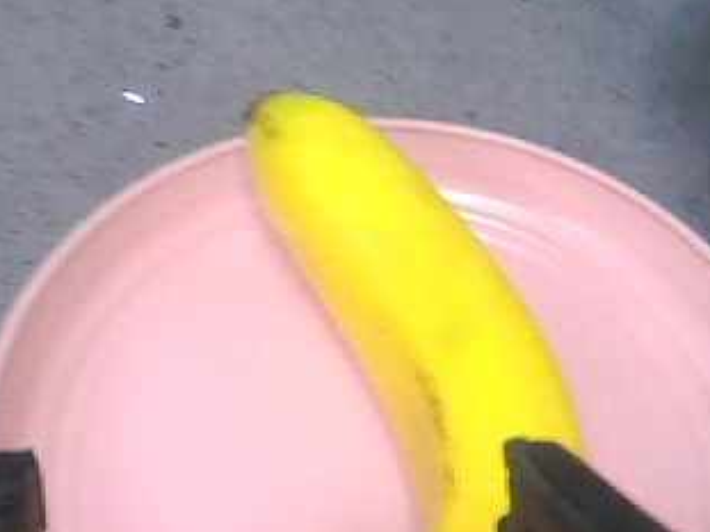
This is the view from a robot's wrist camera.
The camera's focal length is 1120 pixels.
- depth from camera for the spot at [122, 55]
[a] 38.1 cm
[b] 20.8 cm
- [a]
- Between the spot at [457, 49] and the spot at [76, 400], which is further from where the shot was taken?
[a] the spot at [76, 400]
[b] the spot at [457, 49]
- [b]
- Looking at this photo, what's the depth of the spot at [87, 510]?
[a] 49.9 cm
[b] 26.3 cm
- [b]
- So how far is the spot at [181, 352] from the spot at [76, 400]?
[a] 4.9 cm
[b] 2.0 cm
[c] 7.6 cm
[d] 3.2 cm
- [d]
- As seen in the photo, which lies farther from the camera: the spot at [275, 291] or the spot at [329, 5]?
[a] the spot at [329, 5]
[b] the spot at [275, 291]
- [a]
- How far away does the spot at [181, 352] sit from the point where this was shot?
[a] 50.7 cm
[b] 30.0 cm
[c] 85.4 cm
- [b]
